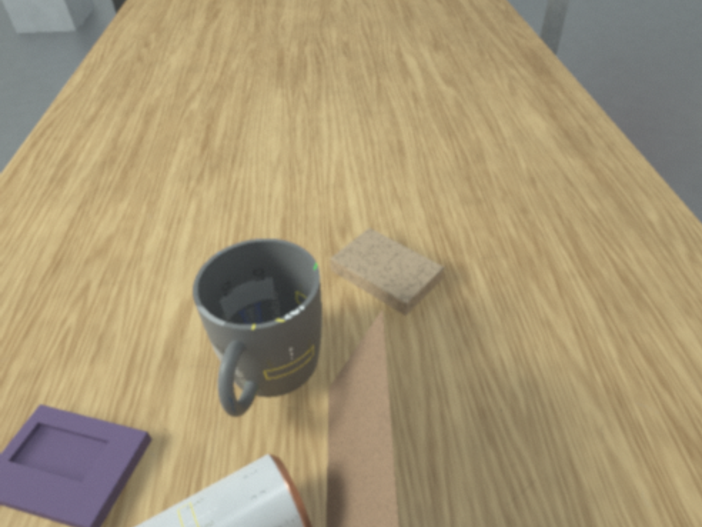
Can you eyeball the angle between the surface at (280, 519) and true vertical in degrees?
49
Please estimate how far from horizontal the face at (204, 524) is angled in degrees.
3
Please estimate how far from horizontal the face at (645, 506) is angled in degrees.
0
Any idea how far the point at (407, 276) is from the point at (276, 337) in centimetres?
15.5
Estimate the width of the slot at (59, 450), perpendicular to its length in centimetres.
2.8
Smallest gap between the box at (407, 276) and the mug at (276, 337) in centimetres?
6.1
